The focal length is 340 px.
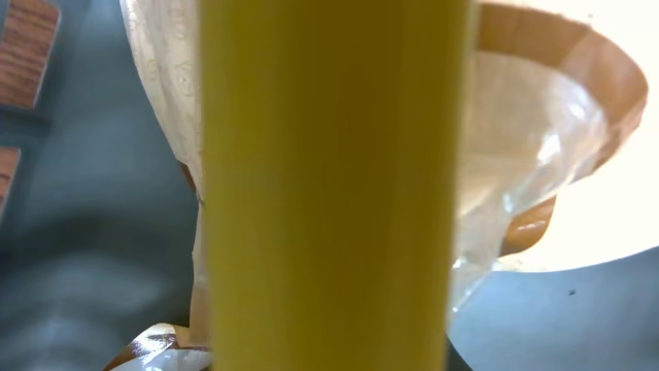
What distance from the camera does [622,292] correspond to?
122 millimetres

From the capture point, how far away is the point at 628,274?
12.3 centimetres
